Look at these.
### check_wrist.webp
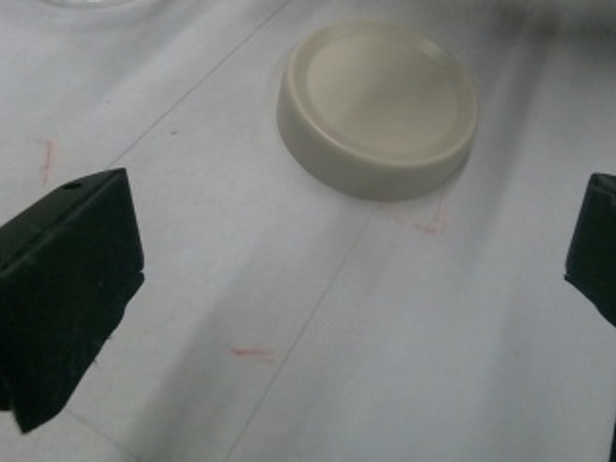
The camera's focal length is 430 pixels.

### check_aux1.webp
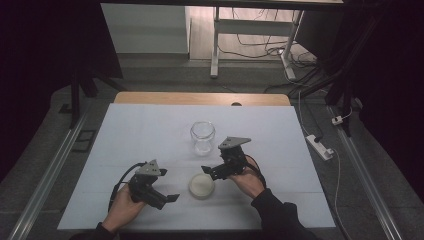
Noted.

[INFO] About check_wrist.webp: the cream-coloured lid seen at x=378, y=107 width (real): 8.0 cm
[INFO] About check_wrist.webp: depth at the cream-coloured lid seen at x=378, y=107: 16.9 cm
